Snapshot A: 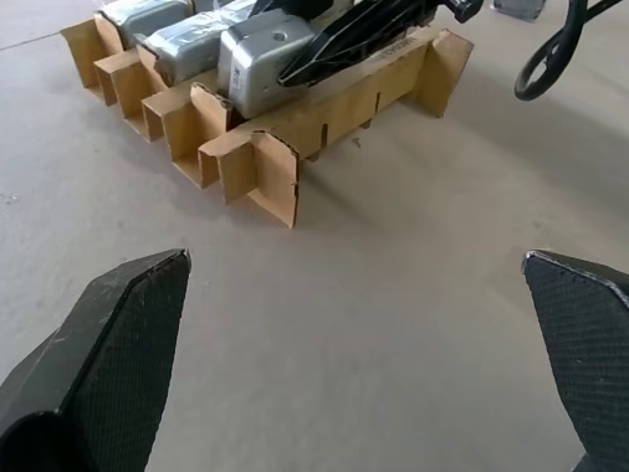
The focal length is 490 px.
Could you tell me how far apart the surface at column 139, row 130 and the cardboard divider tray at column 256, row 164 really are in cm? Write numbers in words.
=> eight centimetres
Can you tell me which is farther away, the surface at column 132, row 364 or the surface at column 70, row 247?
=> the surface at column 70, row 247
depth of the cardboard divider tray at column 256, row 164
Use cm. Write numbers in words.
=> twenty-three centimetres
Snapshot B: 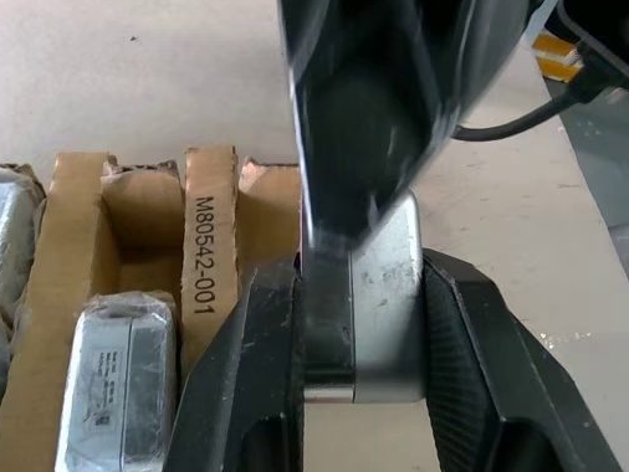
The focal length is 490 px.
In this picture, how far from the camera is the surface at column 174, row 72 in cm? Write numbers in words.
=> twenty-five centimetres
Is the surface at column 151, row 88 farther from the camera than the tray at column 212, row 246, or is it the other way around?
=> the surface at column 151, row 88
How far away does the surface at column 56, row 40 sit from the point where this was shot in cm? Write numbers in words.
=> twenty-five centimetres
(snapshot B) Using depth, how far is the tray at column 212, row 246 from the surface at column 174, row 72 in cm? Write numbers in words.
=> thirteen centimetres
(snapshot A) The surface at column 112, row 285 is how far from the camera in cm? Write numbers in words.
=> eight centimetres
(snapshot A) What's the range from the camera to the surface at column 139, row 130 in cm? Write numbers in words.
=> twenty-six centimetres
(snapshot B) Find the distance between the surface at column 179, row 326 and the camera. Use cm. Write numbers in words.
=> fourteen centimetres
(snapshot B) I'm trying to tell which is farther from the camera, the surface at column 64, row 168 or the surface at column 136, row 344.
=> the surface at column 64, row 168
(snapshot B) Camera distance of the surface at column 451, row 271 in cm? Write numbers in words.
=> eight centimetres
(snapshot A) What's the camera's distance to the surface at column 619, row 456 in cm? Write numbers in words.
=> seven centimetres
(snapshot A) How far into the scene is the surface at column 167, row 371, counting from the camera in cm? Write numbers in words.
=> nine centimetres
